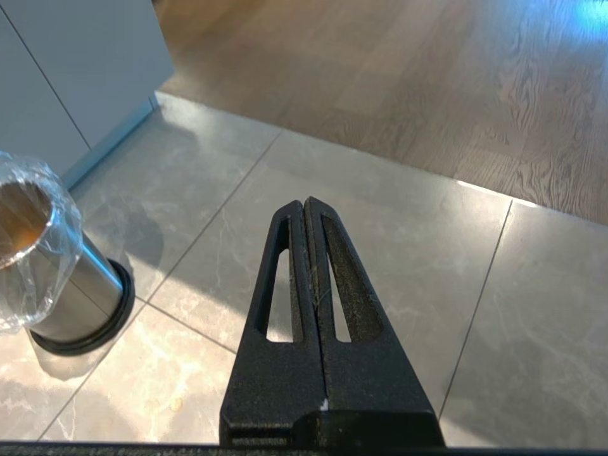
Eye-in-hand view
### How far back from the lens is the spot at pixel (482,69)? Report lengths in millimeters.
Approx. 1247 millimeters.

### How far back from the lens is the spot at pixel (598,203)? Report lengths in millimeters.
Approx. 940 millimeters.

### How far back from the lens is the spot at pixel (463,226)? Report lengths in millimeters.
Approx. 913 millimeters.

### How far back from the lens is the spot at pixel (217,184)? Report lengths in millimeters.
Approx. 1026 millimeters.

